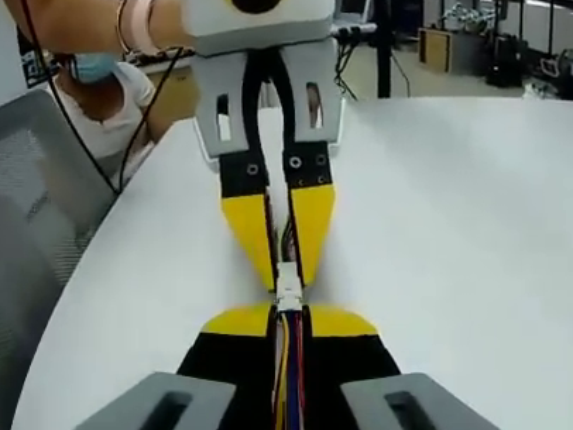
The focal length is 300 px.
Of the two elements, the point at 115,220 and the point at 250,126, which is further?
the point at 115,220

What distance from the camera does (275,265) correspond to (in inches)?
5.84

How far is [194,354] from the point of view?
7.4 centimetres

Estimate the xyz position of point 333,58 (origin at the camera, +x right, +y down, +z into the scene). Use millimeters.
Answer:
(26, -85, 146)

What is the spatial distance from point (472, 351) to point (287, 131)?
0.177 metres

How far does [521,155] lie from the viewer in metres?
0.329

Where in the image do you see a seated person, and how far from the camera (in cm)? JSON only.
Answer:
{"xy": [105, 100], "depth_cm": 59.4}

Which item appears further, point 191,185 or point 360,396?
point 191,185

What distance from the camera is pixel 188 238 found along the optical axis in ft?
0.875

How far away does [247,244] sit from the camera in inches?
5.57

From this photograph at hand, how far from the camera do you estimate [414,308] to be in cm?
18.5

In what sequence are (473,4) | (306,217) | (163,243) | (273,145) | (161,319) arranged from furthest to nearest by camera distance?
(473,4) → (273,145) → (163,243) → (161,319) → (306,217)

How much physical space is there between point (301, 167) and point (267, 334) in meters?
0.081

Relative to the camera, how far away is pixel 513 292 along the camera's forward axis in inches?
6.82

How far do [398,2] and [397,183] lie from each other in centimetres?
591.5

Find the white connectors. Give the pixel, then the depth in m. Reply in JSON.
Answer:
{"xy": [288, 286], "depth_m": 0.139}

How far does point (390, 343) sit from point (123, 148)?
74.0 centimetres

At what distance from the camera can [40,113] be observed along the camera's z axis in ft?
0.818

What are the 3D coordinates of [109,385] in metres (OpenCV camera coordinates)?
(-0.114, 0.118, 0.148)
